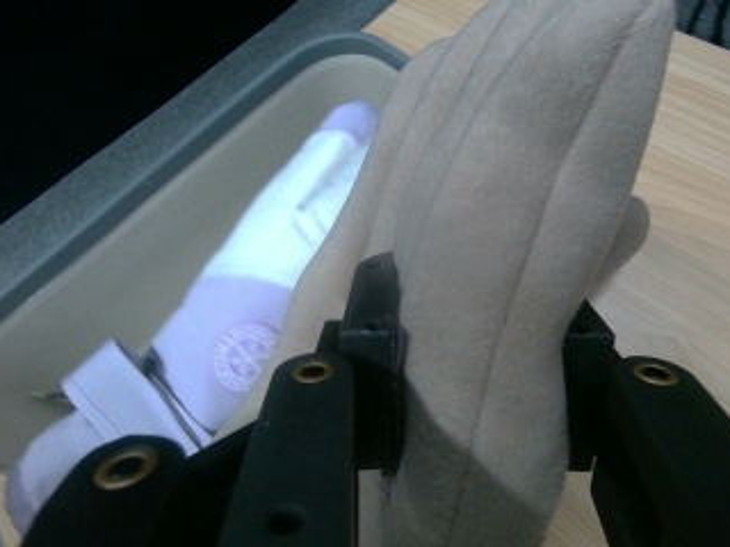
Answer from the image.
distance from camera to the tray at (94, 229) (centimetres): 24.9
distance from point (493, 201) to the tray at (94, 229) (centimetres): 23.1
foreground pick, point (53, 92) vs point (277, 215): point (277, 215)
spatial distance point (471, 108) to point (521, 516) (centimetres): 6.8
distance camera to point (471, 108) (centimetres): 8.2
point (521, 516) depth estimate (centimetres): 7.8
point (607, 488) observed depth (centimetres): 6.9
